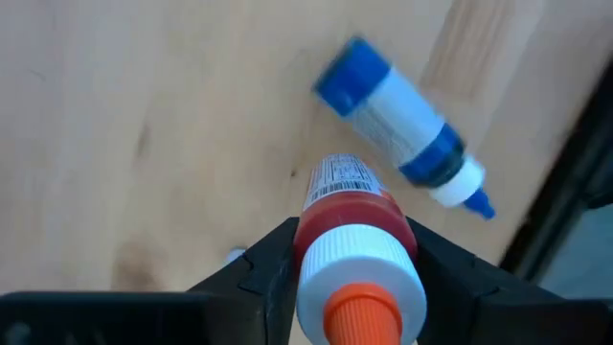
If the camera's near clipping plane were pushed steadily outward, which of the red food-coloring bottle @ (350,251) or the blue bottle @ (402,129) would get clipped first?
A. the red food-coloring bottle
B. the blue bottle
Answer: A. the red food-coloring bottle
Facing the same way as the lens, would the blue bottle @ (402,129) be off to your right or left?
A. left
B. right
Answer: B. right
